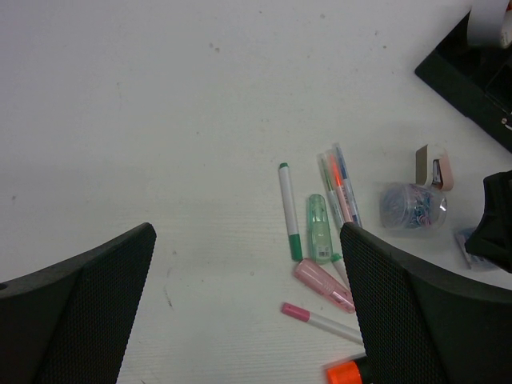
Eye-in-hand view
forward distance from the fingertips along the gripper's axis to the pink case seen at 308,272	0.092 m
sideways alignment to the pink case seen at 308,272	right by 0.063 m
